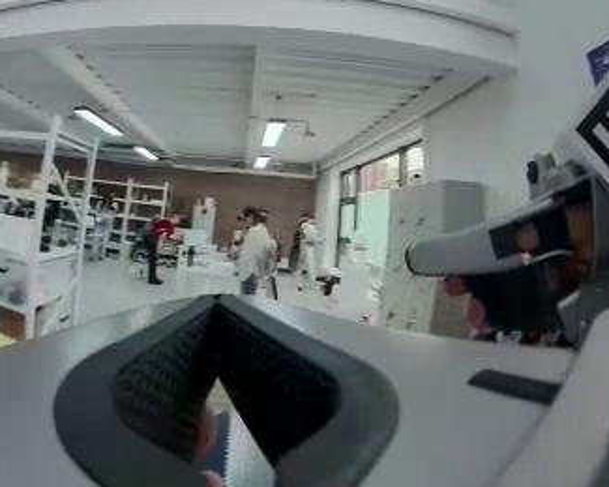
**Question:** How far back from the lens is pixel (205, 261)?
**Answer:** 3.51 m

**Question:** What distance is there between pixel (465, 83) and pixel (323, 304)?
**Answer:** 3.54 m

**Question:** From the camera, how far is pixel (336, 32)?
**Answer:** 1.49 m

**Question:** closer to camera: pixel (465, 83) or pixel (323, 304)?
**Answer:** Pixel (465, 83)

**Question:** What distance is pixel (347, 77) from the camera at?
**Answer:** 2.61 m

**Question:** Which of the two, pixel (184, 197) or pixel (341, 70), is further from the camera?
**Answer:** Pixel (184, 197)

